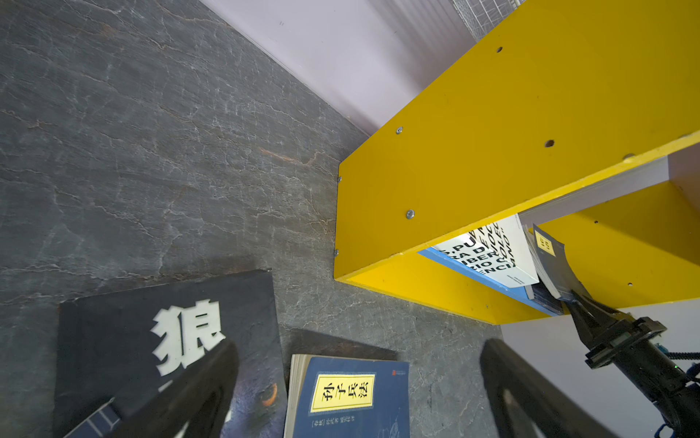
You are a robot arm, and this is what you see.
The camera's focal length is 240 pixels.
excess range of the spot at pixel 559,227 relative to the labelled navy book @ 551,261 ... 12.3 centimeters
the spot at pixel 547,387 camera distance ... 6.9 centimeters
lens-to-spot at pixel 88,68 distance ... 24.2 centimeters
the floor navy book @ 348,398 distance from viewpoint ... 26.4 centimeters
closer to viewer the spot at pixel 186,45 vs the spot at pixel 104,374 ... the spot at pixel 104,374
